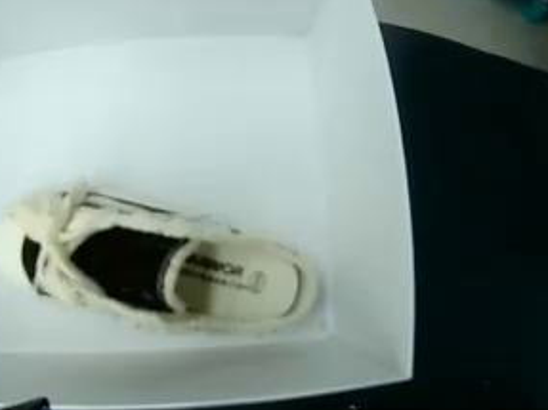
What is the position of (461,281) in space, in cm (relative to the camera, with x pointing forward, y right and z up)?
(38.7, 19.9, -7.1)

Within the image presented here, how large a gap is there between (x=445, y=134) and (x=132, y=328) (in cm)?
36.9

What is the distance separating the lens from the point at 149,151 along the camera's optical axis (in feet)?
1.111

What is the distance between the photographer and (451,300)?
38.1 cm

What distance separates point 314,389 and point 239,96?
261mm

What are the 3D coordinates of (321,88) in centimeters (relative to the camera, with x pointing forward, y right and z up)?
(35.8, 4.6, 10.7)

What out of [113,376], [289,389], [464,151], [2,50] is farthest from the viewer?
[464,151]

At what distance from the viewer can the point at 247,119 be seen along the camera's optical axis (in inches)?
14.21

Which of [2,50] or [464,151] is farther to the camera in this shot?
[464,151]

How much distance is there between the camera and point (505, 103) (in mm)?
438

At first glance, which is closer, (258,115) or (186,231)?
(186,231)

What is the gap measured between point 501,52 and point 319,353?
1720 mm

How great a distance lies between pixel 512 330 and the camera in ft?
1.299

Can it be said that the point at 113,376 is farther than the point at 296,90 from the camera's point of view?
No

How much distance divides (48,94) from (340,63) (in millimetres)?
261

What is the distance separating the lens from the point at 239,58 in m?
0.369

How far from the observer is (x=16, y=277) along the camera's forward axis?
258mm

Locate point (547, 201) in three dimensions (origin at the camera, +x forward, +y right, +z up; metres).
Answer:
(0.433, 0.353, 0.021)

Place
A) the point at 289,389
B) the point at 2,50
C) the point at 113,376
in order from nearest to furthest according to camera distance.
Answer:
1. the point at 289,389
2. the point at 113,376
3. the point at 2,50

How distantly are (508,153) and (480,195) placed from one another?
80mm

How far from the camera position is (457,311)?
0.381 meters

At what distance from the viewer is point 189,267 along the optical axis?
0.307m

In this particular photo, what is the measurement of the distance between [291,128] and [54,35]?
9.32 inches
